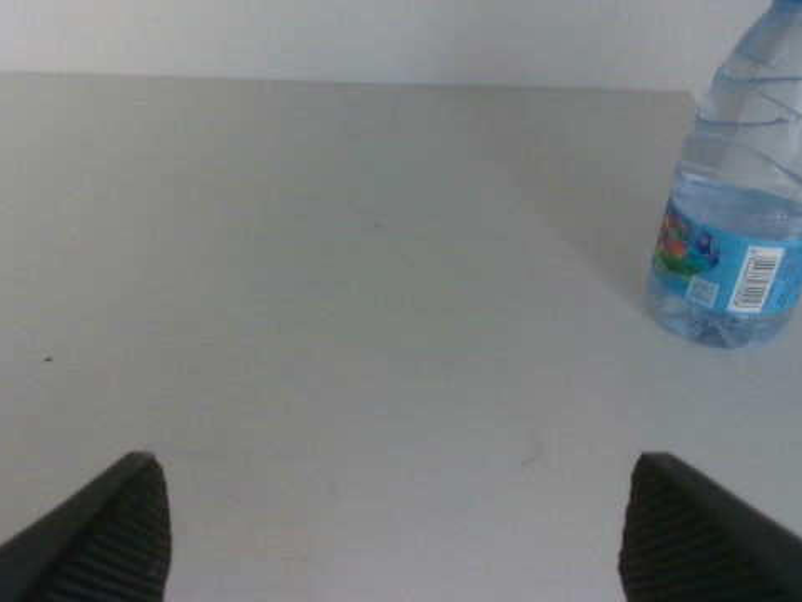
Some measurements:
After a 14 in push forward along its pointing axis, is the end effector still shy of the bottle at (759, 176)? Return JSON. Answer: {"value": false}
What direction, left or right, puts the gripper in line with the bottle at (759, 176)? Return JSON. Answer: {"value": "right"}
